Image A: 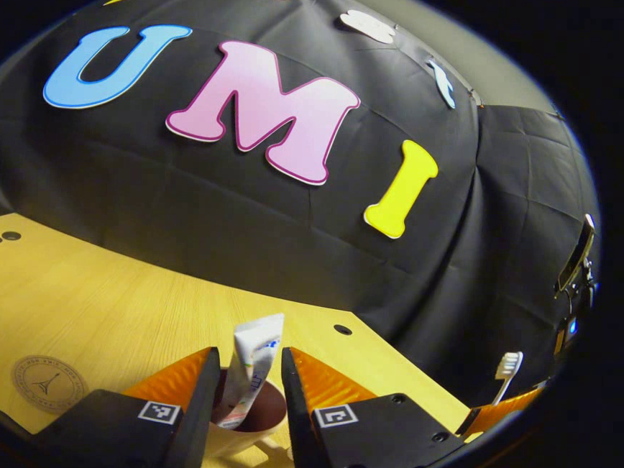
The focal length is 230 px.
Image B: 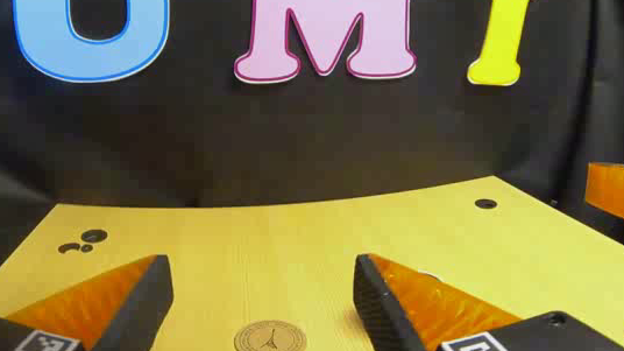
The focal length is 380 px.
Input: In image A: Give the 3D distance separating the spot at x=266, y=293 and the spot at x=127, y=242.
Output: 0.378m
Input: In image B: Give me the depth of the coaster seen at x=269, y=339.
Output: 0.456m
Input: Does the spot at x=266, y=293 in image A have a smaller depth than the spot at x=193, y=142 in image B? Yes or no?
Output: yes
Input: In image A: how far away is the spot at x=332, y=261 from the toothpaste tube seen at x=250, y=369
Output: 0.504m
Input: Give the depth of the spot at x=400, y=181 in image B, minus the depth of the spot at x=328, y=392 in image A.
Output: 0.788m
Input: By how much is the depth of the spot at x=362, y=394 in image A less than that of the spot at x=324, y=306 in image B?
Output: 0.446m
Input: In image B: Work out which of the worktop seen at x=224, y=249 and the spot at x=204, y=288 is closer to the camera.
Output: the spot at x=204, y=288
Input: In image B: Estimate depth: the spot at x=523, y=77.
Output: 0.796m
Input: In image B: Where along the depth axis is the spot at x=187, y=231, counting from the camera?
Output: 0.691m
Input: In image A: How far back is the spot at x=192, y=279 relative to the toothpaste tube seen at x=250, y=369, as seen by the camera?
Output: 0.356m
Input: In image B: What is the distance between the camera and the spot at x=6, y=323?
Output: 0.072m
